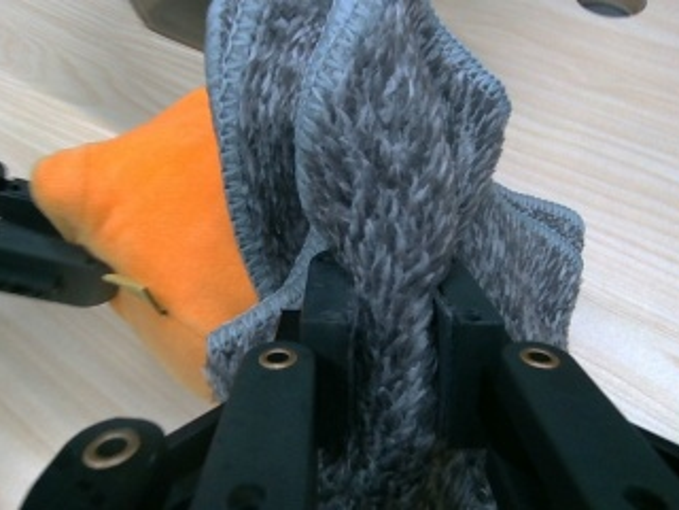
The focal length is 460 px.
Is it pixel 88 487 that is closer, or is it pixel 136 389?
pixel 88 487

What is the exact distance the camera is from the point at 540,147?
0.269m

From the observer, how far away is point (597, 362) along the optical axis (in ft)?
0.667

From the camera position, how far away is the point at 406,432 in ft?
0.249

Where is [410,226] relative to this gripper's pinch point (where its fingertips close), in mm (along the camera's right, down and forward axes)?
(2, -11, -35)

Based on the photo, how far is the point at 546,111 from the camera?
28.3cm

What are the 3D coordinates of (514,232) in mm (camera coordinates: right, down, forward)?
(40, -5, 106)

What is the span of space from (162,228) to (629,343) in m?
0.203

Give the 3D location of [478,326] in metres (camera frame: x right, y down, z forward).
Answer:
(0.022, 0.011, 0.072)

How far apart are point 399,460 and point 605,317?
0.178 meters

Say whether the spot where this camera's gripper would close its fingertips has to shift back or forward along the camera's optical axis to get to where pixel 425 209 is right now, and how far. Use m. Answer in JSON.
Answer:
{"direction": "back", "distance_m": 0.035}

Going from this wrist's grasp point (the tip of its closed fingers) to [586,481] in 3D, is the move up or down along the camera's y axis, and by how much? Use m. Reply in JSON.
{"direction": "down", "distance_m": 0.017}

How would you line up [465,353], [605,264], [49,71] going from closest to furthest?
[465,353] → [605,264] → [49,71]

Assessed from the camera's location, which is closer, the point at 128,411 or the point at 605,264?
the point at 128,411

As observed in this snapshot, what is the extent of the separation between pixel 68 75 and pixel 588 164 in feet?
1.146

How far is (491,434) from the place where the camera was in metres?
0.072

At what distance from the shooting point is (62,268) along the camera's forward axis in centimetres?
14.5

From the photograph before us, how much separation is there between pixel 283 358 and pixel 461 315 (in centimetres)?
2.9

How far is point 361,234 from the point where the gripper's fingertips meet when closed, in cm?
3.5

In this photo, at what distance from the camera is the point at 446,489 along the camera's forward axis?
8.2cm

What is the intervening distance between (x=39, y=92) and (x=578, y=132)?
35.7cm

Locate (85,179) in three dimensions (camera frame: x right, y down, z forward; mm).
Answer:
(-72, -21, 130)

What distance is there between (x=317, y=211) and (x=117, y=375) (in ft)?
0.579

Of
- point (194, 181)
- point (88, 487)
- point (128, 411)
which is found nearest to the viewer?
point (88, 487)

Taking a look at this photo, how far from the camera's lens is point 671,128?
27.1cm

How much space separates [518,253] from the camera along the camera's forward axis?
106mm

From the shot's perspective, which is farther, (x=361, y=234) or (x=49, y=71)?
(x=49, y=71)
